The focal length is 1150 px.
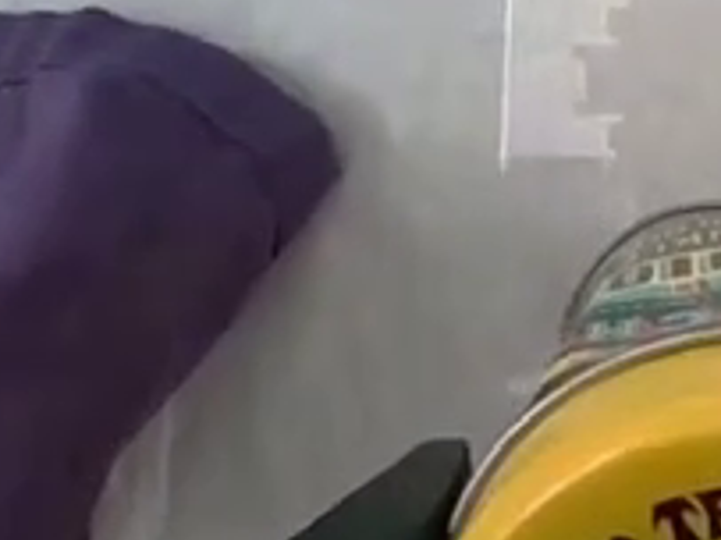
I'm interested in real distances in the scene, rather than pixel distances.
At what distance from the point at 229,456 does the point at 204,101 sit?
63 mm

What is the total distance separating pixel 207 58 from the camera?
0.182 m

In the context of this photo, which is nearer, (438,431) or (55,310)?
(55,310)

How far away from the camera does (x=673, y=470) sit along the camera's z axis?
0.069 metres

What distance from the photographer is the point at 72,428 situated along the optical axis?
0.525 feet

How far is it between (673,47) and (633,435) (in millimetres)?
120

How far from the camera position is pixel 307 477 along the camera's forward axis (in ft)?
0.663

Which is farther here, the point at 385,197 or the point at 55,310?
the point at 385,197

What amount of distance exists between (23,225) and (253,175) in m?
0.034

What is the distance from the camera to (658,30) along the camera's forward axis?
17.6cm

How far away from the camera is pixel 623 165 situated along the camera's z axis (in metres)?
0.181

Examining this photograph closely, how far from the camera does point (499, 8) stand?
182 mm

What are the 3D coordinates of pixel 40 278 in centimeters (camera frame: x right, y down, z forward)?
(-3.9, 0.1, 15.8)

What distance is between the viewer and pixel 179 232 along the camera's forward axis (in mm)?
169

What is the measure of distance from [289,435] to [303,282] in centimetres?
2.6

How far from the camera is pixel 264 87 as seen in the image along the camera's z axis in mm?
183

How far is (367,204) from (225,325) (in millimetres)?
30

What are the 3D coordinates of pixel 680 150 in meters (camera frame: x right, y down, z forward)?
(0.050, -0.019, 0.178)

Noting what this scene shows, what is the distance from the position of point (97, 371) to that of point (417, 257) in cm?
5.4

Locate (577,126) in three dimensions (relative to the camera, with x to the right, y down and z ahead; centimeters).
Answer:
(3.4, -2.3, 18.1)
